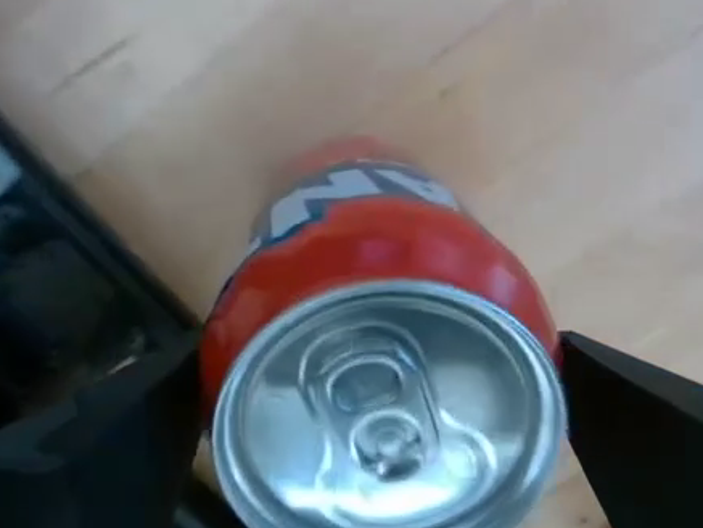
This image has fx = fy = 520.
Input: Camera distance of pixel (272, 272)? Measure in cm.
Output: I'd say 8.7 cm.
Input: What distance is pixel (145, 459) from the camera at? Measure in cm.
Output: I'd say 7.6 cm.
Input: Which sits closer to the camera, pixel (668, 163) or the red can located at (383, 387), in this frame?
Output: The red can located at (383, 387) is closest.
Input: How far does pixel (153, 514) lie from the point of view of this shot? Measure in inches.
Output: 3.1 in or so.
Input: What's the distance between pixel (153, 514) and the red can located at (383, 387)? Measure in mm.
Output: Approximately 41 mm.
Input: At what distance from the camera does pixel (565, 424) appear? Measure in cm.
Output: Close to 8.8 cm.
